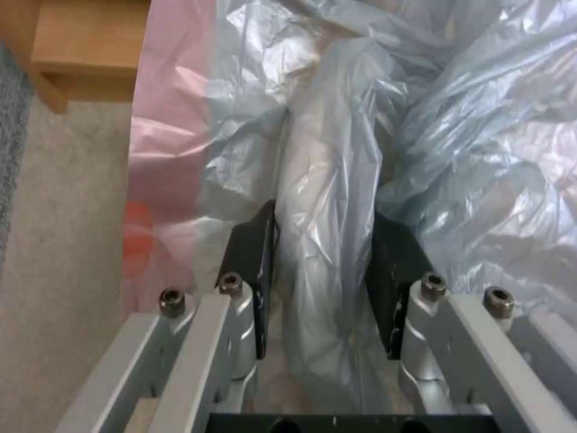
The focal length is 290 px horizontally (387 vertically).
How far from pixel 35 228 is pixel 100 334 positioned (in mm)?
120

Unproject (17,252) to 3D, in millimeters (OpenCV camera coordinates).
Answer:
(-299, 31, 322)

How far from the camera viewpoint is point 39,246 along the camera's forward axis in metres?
0.33

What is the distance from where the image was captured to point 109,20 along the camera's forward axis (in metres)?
0.33

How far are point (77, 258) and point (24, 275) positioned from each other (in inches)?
2.06

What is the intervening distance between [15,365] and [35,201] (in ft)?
0.44

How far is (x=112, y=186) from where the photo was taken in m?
0.36

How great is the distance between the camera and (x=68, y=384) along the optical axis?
303 mm

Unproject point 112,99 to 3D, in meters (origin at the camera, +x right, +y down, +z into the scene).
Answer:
(-0.224, -0.112, 0.375)

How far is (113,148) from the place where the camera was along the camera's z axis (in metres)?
0.37

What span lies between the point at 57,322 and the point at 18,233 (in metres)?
0.09

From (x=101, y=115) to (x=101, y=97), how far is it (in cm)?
1.7

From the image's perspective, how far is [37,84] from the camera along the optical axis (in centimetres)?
32.7

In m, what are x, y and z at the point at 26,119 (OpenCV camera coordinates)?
(-0.319, -0.089, 0.358)

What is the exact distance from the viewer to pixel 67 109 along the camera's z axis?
1.205 feet

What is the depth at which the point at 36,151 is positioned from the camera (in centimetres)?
35.1

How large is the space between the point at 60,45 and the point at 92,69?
0.119ft

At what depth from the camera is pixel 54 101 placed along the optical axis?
34.9 centimetres
